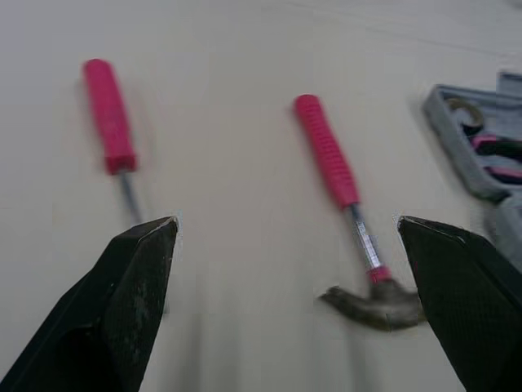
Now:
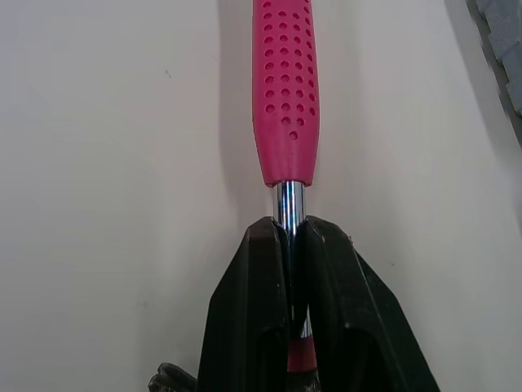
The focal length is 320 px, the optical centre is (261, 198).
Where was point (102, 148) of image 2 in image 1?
[269, 149]
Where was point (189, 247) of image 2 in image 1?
[316, 202]
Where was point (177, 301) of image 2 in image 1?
[312, 227]
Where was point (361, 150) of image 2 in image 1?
[397, 173]
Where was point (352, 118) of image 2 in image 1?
[390, 157]
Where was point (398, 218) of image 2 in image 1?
[420, 208]
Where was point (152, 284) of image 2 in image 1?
[299, 216]
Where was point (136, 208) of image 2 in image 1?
[288, 179]
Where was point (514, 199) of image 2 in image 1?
[479, 207]
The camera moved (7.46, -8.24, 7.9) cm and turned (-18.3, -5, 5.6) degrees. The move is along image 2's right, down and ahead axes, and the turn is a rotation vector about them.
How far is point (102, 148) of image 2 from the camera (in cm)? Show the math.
Same point in image 1: (269, 149)
Lens distortion: small
With the camera's turn undone = (269, 149) rotated by (18.3, 5, -5.6) degrees = (289, 32)
Disparity in x = 289 - 102 = 187 px
Pixels from centre = 289 - 261 = 28 px
Depth = (focal length * move right - pixels from centre * move ahead) / disparity = (320 * 7.46 - 28 * 7.9) / 187 = (2387.2 - 221.2) / 187 = 2166 / 187 = 11.6 cm
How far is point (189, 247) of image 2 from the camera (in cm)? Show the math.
Same point in image 1: (316, 202)
Lens distortion: small
With the camera's turn undone = (316, 202) rotated by (18.3, 5, -5.6) degrees = (344, 88)
Disparity in y = 88 - 247 = -159 px
Pixels from centre = 88 - 198 = -110 px
Depth = (focal length * move down - pixels from centre * move ahead) / disparity = (320 * (-8.24) - (-110) * 7.9) / (-159) = (-2636.8 - (-869)) / (-159) = -1767.8 / (-159) = 11.1 cm
